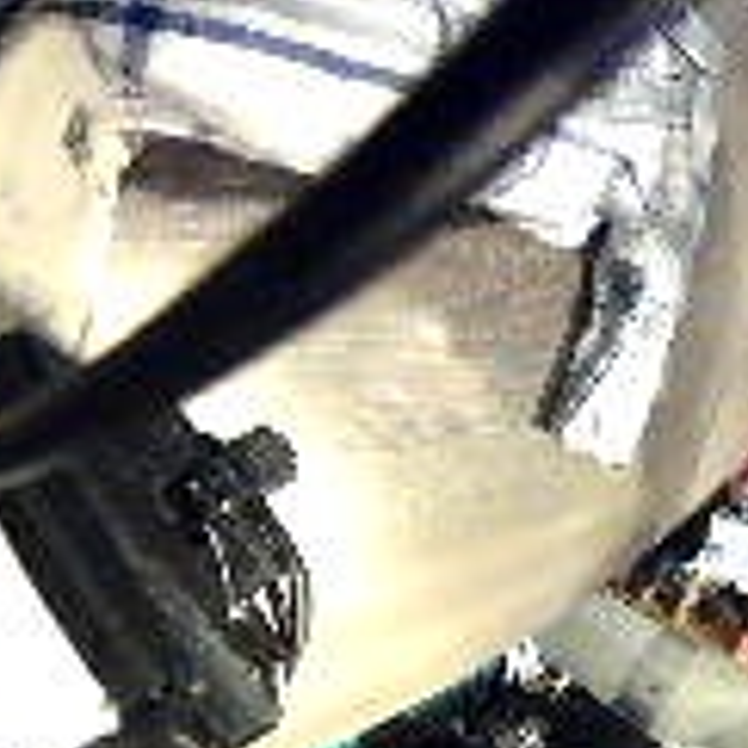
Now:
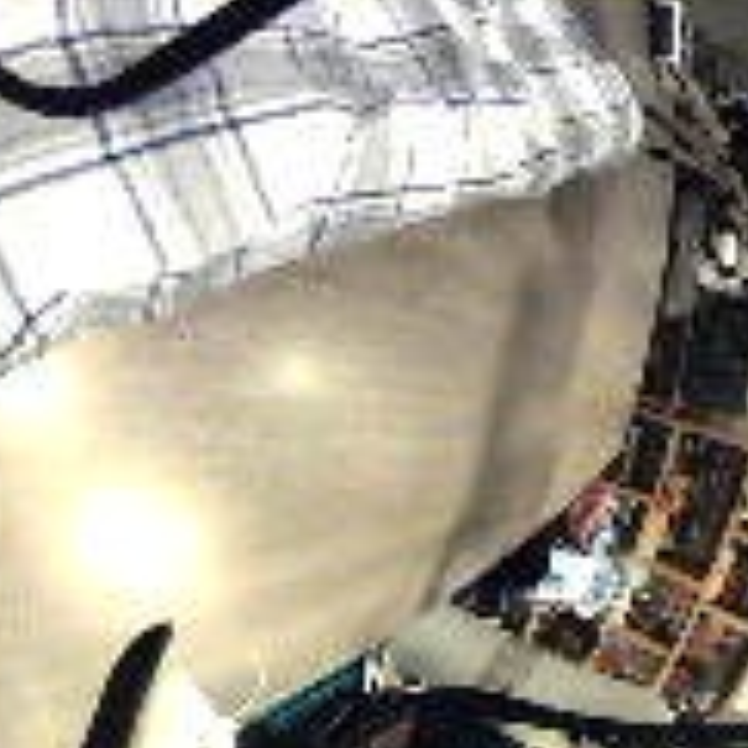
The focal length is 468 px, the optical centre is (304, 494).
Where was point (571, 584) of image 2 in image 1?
[732, 556]
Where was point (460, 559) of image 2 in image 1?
[606, 558]
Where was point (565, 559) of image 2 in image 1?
[727, 528]
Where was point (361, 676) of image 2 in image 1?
[503, 668]
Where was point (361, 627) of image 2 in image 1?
[503, 625]
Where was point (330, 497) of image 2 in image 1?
[464, 507]
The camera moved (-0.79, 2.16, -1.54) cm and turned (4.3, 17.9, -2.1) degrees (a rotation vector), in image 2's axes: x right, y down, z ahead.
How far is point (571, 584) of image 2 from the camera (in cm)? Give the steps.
Match in image 1: (732, 556)
Lens distortion: too large to triangulate
Depth by eye: about 150.8 cm
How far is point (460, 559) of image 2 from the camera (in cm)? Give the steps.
Match in image 1: (606, 558)
Lens distortion: too large to triangulate
Depth by eye: about 37.7 cm
